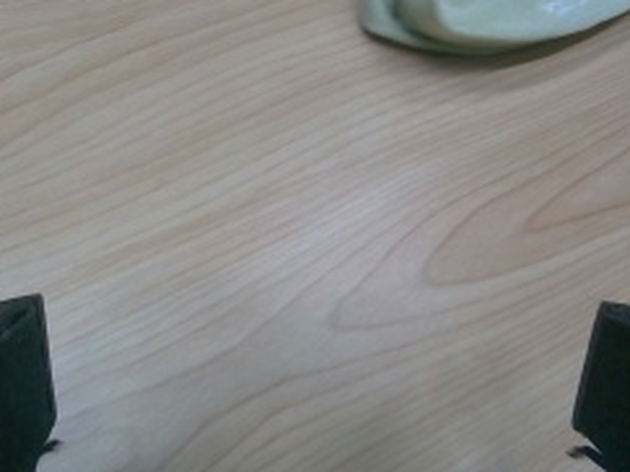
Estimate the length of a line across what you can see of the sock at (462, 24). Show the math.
Real span ≈ 9.2 cm
Edges: (359, 24), (600, 24)
Span in pixels = 600 − 359 = 241 px
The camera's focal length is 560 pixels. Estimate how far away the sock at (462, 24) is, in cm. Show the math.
Depth = focal length × real span / span in pixels = 560 × 9.2 / 241 = 21.4 cm
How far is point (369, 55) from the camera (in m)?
0.196
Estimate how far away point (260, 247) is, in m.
0.148
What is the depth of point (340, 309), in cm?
14.0
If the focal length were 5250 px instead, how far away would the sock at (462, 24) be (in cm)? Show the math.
Depth = focal length × real span / span in pixels = 5250 × 9.2 / 241 = 200.4 cm
